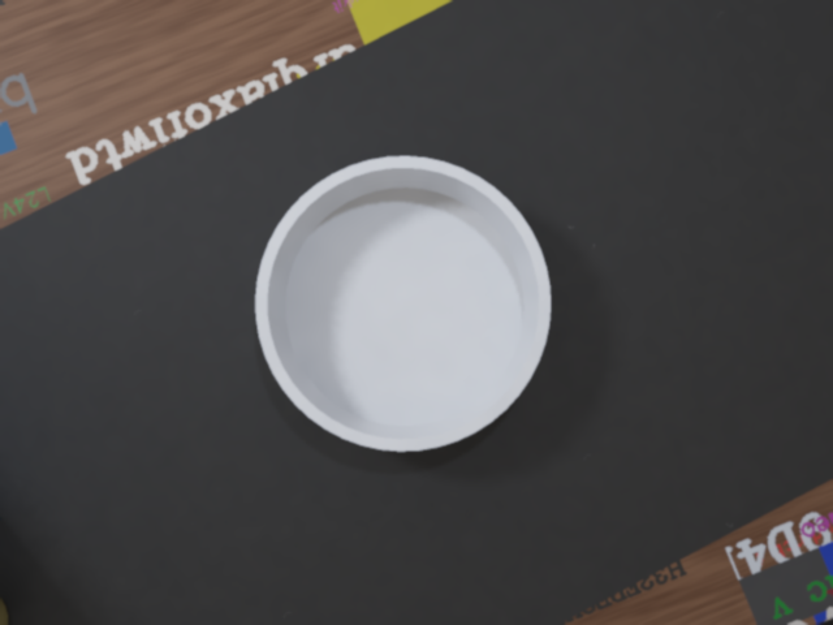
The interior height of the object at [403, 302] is 0.028 metres.
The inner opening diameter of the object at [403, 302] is 0.117 metres.
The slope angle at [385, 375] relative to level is 0 deg.
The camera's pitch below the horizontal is 87 deg.
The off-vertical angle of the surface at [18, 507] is 90 deg.
